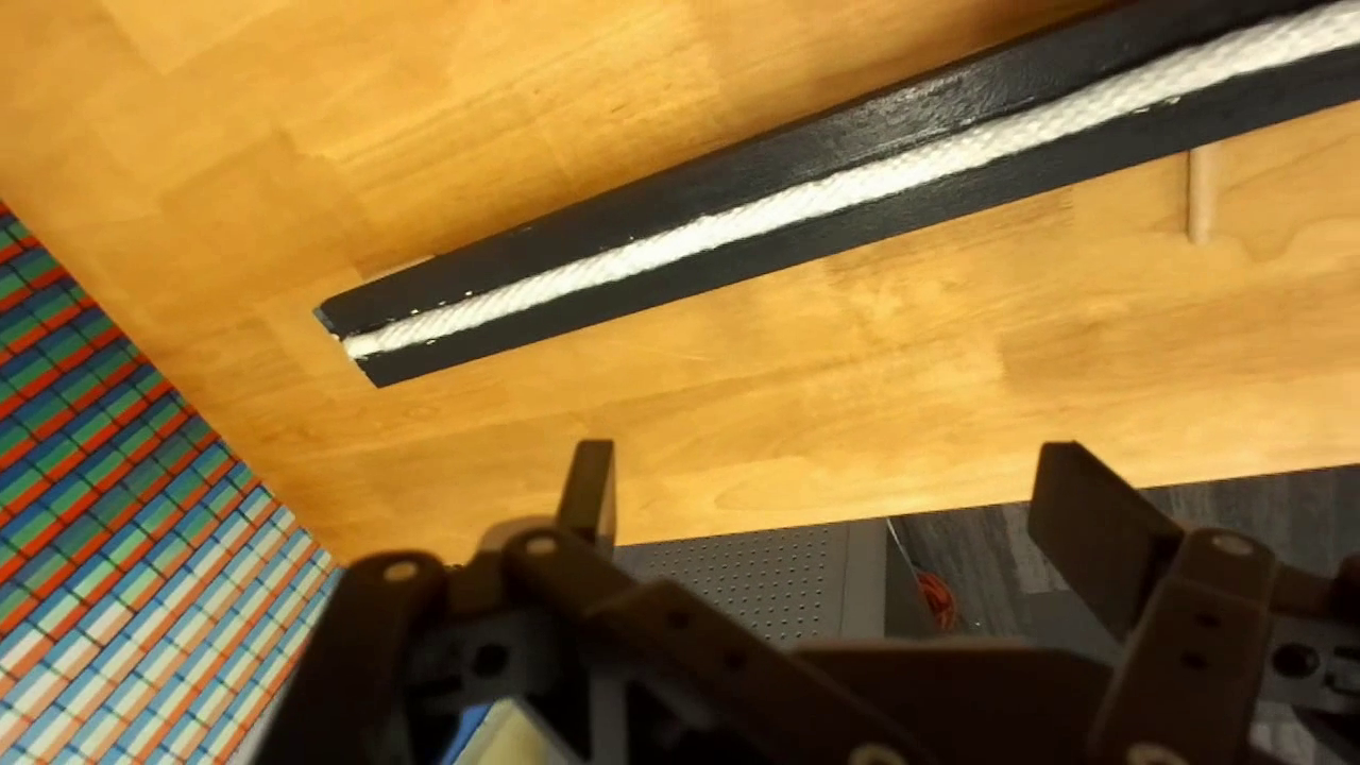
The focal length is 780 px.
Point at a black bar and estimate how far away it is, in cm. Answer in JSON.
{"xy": [638, 214], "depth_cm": 40.6}
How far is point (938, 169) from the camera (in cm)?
36.0
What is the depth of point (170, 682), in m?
0.625
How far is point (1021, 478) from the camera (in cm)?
53.1
